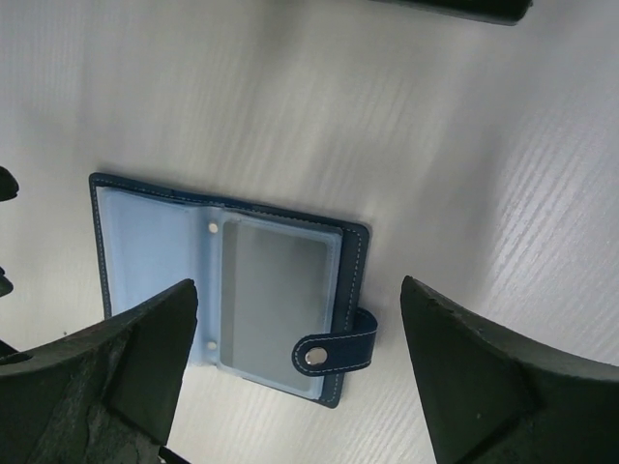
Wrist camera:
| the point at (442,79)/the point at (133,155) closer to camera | the point at (442,79) |
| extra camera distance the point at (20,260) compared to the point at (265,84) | 3.6in |
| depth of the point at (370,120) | 6.2in |
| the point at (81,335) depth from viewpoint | 3.5in |
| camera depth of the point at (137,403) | 3.7in |
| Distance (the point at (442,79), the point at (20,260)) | 11.2in |
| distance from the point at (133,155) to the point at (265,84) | 3.3in |
